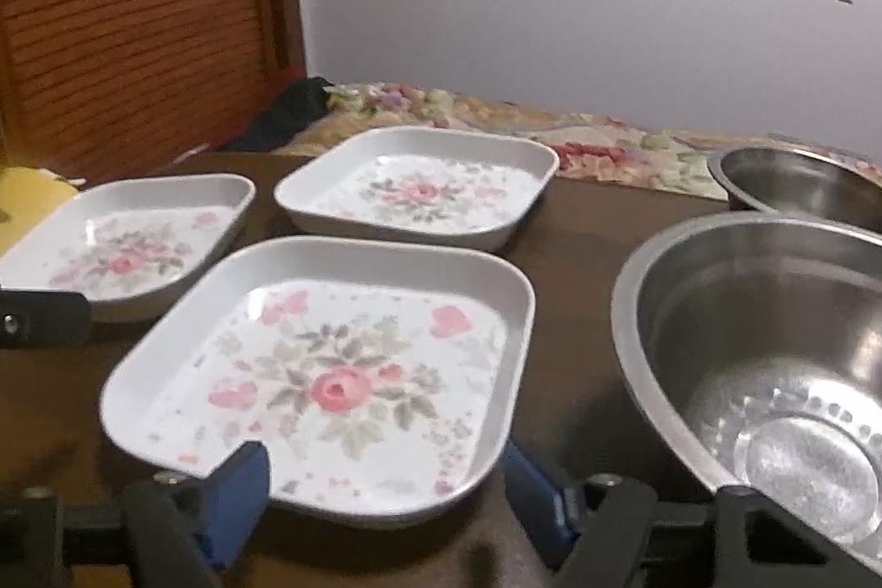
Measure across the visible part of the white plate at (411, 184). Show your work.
Real size ~ 14.8 cm
Edge pixels: (294, 172), (538, 196)
Size in pixels = sqrt((538 - 294)**2 + (196 - 172)**2) = 245 px
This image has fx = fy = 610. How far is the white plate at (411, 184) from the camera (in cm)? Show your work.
Depth = focal length * real size / size in pixels = 610 * 14.8 / 245 = 36.8 cm
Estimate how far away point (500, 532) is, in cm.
17.1
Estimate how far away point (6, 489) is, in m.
0.19
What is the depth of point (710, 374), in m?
0.21
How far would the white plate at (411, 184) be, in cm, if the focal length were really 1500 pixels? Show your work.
Depth = focal length * real size / size in pixels = 1500 * 14.8 / 245 = 90.6 cm
